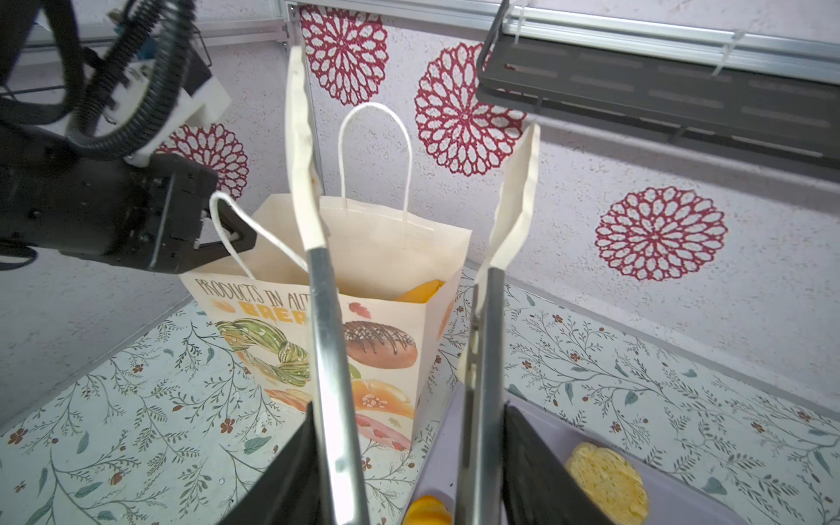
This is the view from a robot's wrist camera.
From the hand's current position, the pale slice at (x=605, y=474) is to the right.
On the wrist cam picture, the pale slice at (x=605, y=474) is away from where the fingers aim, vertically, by 27.5 centimetres down.
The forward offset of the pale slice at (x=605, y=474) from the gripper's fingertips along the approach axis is 13.1 centimetres.
